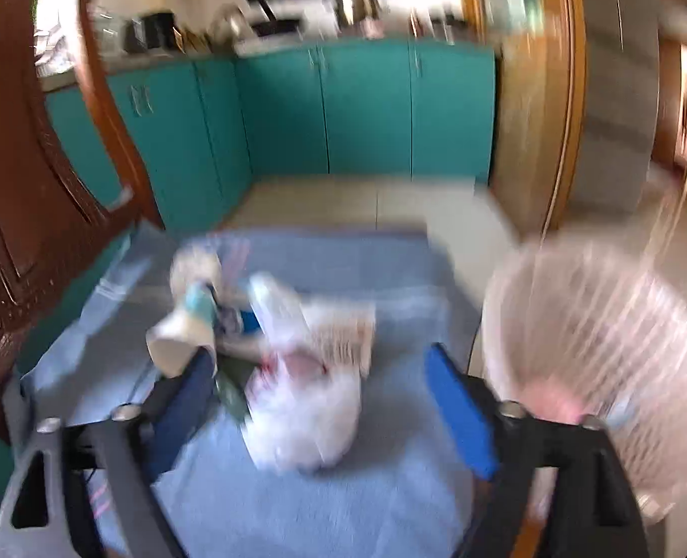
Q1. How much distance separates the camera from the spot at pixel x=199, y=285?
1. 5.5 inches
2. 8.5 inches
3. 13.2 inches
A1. 2. 8.5 inches

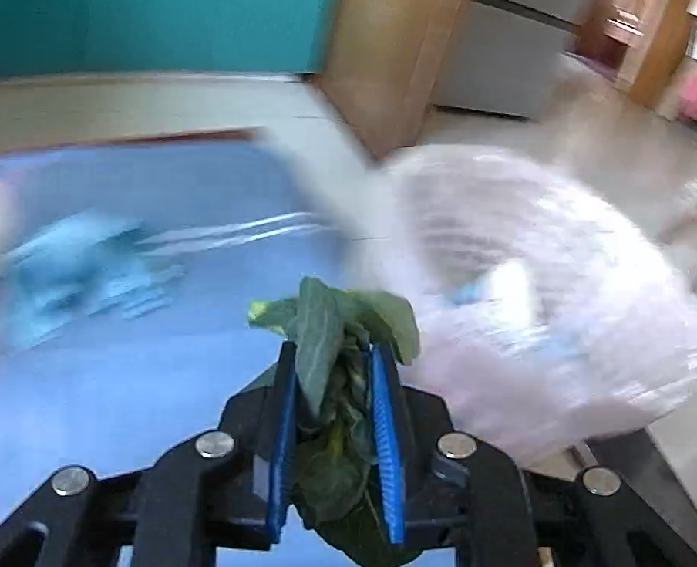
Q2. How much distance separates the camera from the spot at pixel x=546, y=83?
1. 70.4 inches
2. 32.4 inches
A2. 1. 70.4 inches

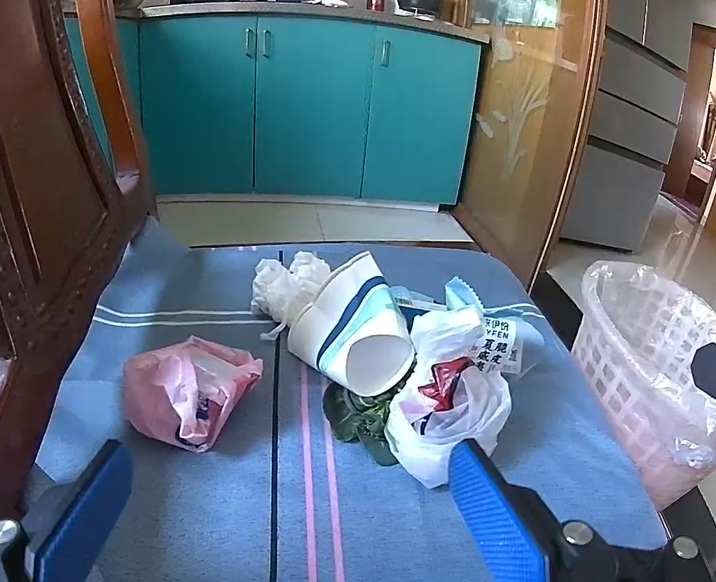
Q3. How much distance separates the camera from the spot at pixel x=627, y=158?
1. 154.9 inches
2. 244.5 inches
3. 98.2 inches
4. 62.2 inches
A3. 4. 62.2 inches

